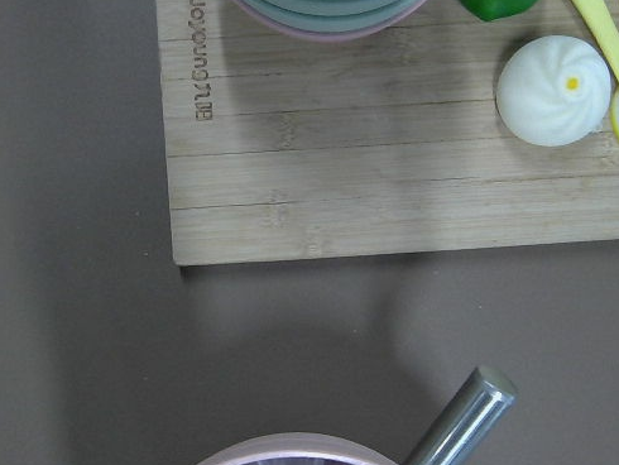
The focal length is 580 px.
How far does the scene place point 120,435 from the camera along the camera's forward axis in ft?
1.179

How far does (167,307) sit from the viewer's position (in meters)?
0.355

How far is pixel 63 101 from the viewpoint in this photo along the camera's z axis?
0.350 meters

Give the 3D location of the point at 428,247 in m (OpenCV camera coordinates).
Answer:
(0.070, 0.008, 0.342)

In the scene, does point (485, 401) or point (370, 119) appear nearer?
point (485, 401)

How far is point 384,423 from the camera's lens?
1.174 ft

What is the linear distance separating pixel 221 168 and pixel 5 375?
0.187 metres

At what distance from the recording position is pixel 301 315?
35.5 cm

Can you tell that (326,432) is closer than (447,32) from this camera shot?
No

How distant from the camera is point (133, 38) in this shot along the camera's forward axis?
1.140ft

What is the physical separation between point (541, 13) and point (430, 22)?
0.208 ft

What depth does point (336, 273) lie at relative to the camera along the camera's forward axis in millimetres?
353

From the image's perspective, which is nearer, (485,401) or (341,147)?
(485,401)

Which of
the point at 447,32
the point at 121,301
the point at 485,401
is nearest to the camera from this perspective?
the point at 485,401

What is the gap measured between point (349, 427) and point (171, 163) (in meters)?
0.192

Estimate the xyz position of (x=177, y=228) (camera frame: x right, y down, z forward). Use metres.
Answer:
(-0.077, -0.003, 0.340)

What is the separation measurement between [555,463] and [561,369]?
0.189 ft

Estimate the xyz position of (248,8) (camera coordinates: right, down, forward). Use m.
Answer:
(-0.029, -0.107, 0.277)

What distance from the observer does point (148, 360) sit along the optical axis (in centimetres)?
35.7

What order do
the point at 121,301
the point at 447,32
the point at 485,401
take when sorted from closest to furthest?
the point at 485,401
the point at 447,32
the point at 121,301

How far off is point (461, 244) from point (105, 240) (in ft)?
0.699

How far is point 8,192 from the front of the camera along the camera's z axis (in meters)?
0.353

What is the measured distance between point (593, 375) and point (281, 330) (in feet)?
0.624
